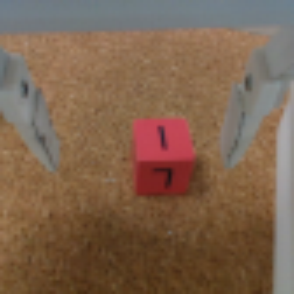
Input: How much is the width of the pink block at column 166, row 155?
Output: about 3.5 cm
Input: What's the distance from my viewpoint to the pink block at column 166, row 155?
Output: about 21.6 cm
